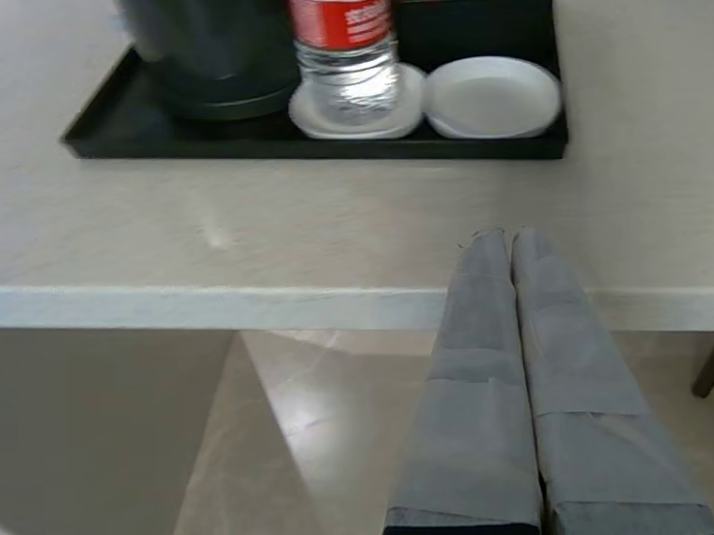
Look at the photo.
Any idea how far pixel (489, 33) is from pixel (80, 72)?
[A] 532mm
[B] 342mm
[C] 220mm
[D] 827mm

[B] 342mm

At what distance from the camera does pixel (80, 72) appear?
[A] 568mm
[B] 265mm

[A] 568mm

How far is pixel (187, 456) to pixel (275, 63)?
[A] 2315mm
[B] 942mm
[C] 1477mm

[B] 942mm

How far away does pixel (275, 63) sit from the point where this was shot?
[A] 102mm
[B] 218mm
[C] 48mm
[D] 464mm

[D] 464mm

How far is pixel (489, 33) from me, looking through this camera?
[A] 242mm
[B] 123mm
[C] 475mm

[C] 475mm

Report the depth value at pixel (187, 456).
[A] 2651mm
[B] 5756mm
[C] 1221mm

[C] 1221mm

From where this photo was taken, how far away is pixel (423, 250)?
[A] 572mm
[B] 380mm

[B] 380mm

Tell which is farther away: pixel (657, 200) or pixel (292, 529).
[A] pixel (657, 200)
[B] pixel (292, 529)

[B] pixel (292, 529)

